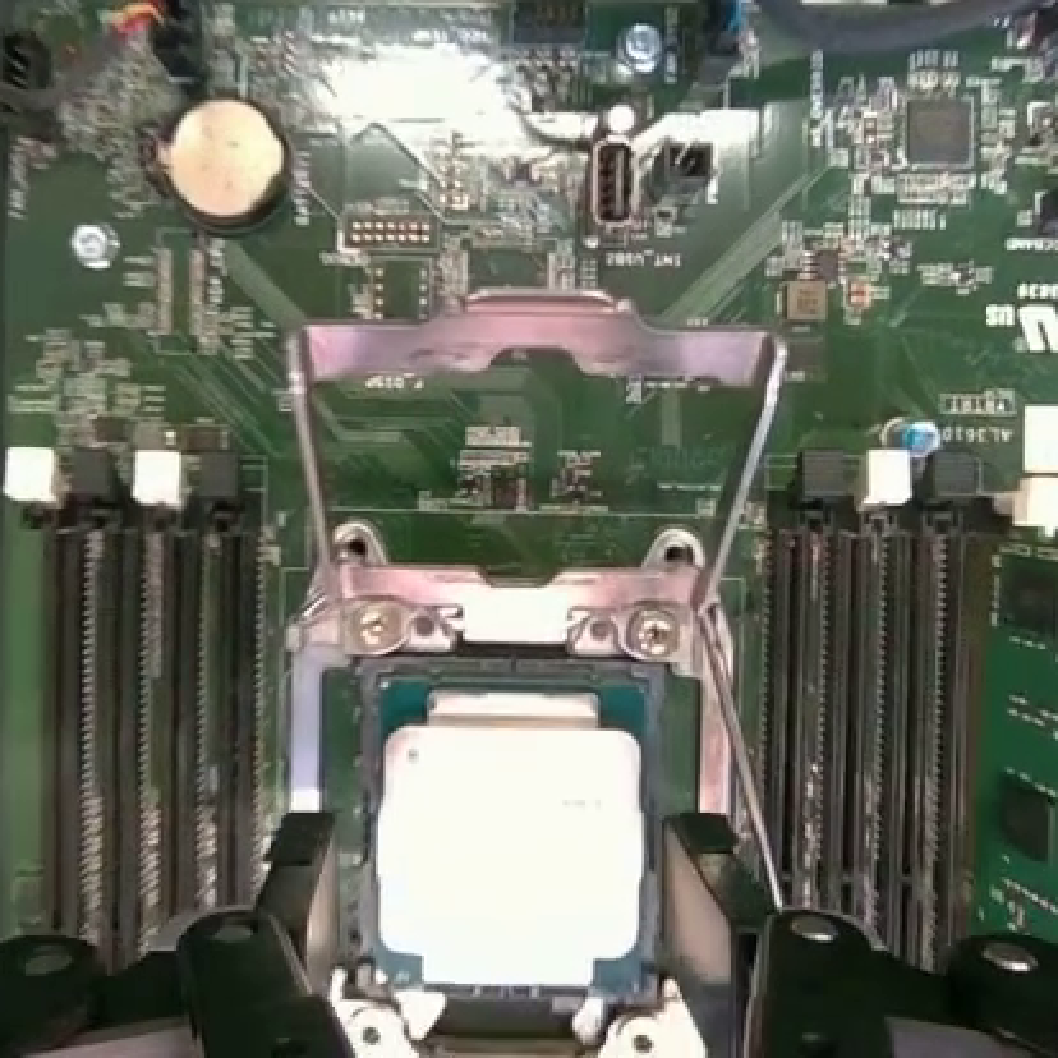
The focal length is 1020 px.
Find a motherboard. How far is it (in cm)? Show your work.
Location: (992, 573)
Edge pixels: (635, 898), (638, 3)
Size in the image = √((638 - 635)² + (898 - 3)²) = 895 px
Physical size ≈ 15.2 cm
Distance from the camera = focal length × physical size / size in the image = 1020 × 15.2 / 895 = 17.3 cm
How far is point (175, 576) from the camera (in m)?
0.17
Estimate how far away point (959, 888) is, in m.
0.17
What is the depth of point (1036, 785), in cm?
15.4
